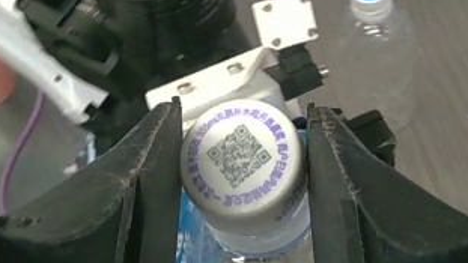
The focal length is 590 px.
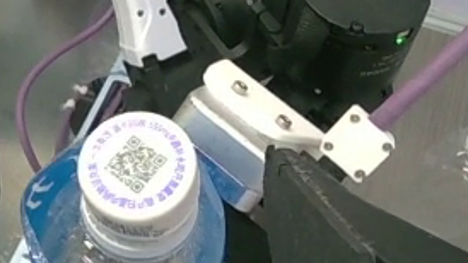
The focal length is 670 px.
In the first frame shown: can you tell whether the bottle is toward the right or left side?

right

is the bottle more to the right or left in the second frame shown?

left

